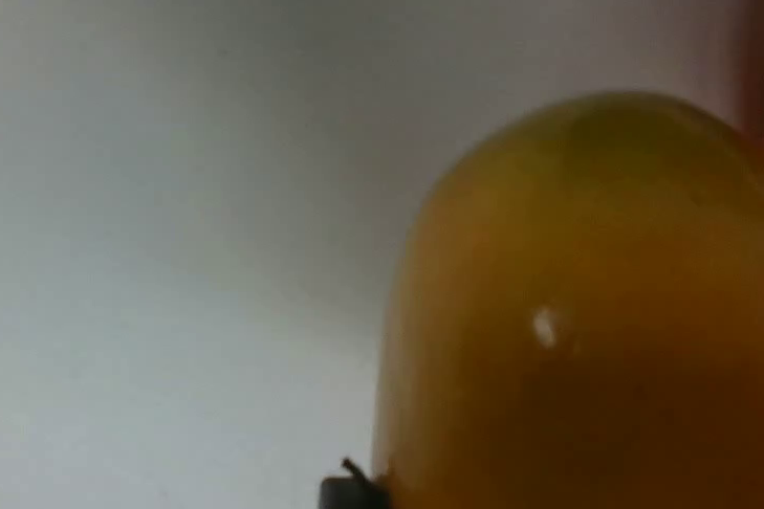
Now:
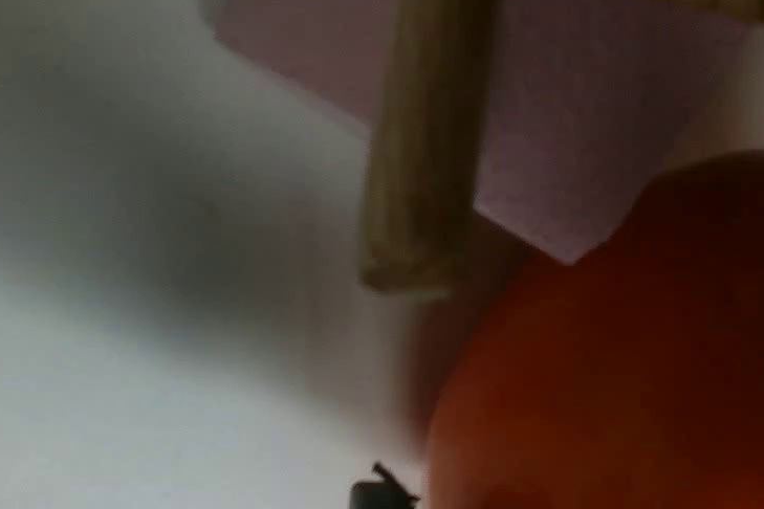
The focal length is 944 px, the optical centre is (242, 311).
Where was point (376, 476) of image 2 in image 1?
on the gripper
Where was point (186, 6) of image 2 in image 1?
out of view
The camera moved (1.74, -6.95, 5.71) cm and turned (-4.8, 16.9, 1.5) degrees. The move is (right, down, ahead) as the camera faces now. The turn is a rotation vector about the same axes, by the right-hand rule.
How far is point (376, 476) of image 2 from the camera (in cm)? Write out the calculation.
Match in image 1: it moves with the camera, so can't triangulate
Depth ≈ 16.2 cm
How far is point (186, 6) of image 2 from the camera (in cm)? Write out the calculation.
Match in image 1: out of view, so can't triangulate
Depth ≈ 10.8 cm
